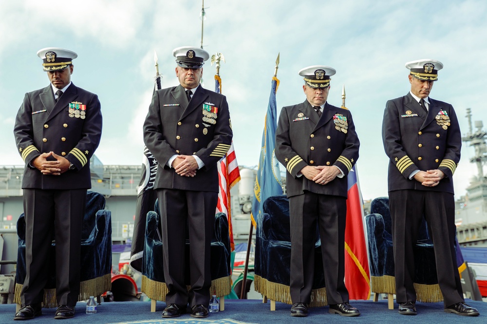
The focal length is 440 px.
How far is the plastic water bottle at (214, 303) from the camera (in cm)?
340.4
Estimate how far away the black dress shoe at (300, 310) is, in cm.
313.5
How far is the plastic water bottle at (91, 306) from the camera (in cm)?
332.6
